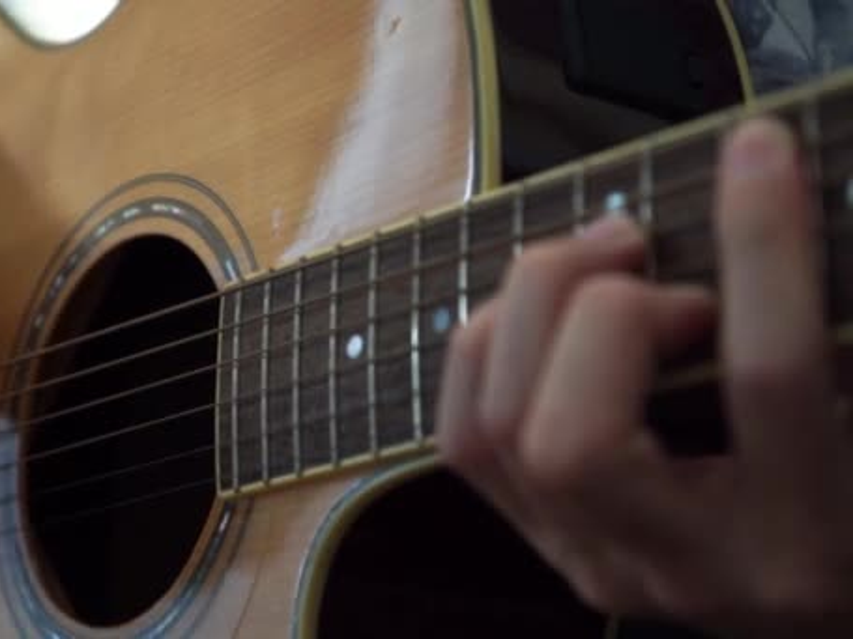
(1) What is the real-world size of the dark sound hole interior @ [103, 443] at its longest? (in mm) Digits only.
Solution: 100
